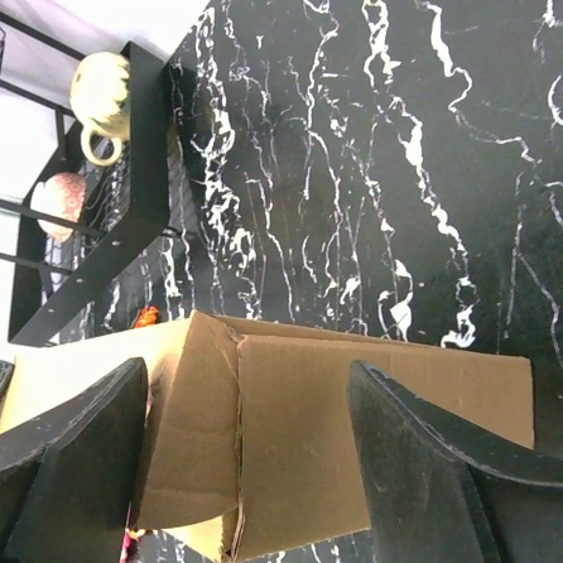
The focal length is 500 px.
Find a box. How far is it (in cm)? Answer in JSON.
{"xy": [250, 474], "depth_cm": 13.8}
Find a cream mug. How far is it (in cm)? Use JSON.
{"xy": [99, 95], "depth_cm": 59.4}
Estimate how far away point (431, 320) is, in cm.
29.4
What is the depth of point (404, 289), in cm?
31.2
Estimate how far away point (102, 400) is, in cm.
11.0
